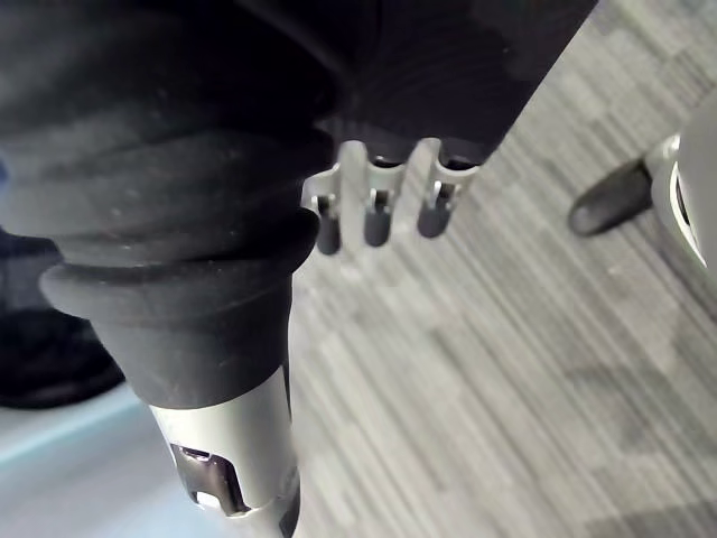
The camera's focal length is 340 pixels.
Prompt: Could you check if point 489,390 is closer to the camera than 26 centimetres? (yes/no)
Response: No

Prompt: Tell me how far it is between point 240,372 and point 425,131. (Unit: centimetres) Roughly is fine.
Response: Approximately 7 centimetres

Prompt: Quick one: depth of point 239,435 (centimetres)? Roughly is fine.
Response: Approximately 6 centimetres

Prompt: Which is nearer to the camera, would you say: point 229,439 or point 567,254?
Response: Point 229,439

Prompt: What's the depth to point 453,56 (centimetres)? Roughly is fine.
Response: Approximately 6 centimetres

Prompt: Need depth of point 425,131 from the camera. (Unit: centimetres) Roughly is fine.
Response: Approximately 8 centimetres

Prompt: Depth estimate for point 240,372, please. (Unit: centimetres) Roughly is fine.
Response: Approximately 6 centimetres

